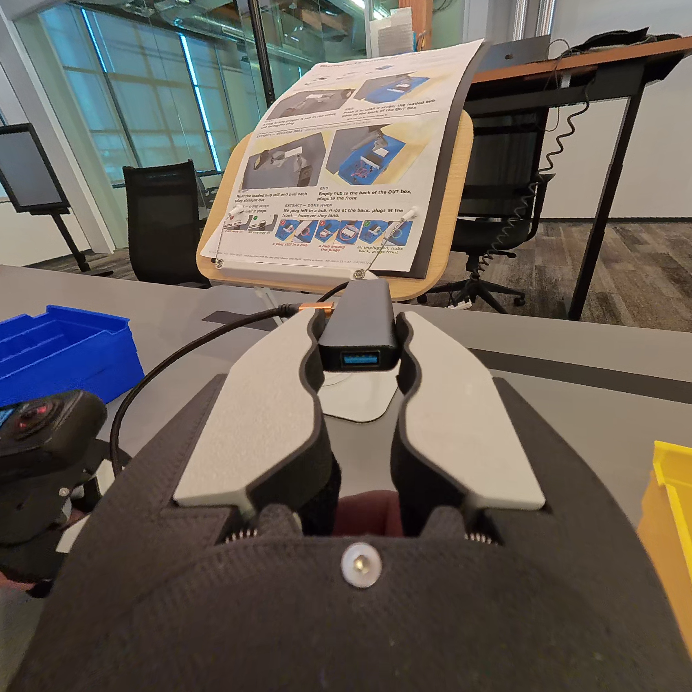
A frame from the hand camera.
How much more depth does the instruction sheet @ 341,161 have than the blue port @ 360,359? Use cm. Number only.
28.4
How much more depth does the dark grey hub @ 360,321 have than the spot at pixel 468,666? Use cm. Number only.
8.7
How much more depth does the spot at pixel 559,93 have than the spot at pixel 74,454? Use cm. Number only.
100.7
